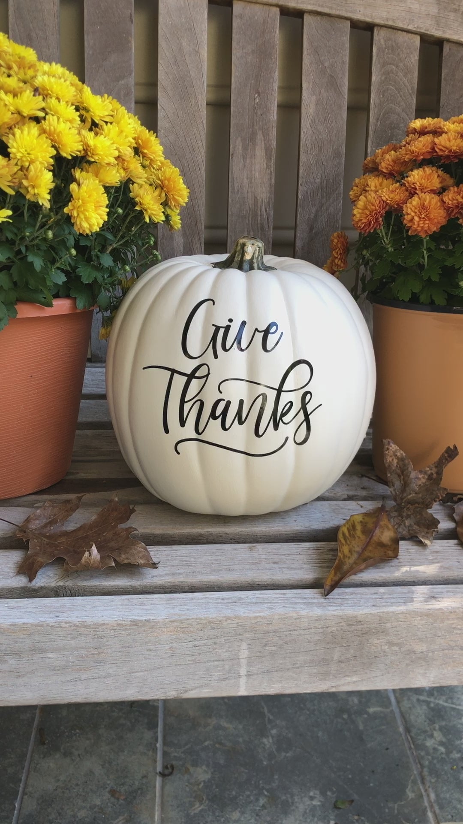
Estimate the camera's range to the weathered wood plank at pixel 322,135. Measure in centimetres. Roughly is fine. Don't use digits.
One hundred thirteen centimetres.
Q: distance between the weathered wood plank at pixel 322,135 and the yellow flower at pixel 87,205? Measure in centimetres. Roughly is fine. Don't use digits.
Forty-six centimetres.
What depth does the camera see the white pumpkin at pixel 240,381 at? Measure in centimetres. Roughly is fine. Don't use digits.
Seventy-eight centimetres.
